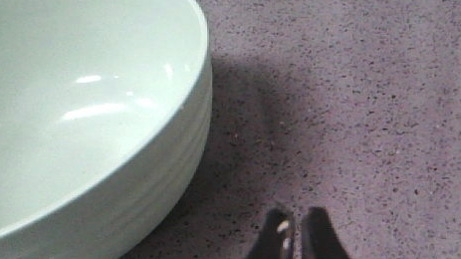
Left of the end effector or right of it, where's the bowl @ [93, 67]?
Left
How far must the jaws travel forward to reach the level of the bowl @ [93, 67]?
About 215 mm
